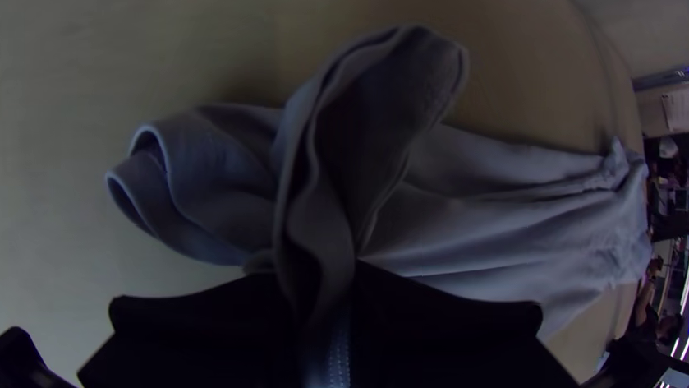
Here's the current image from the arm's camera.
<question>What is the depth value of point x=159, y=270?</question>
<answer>9.7 cm.</answer>
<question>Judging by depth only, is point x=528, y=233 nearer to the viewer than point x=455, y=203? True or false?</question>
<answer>False.</answer>
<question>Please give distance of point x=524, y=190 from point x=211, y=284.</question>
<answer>19.0 cm.</answer>
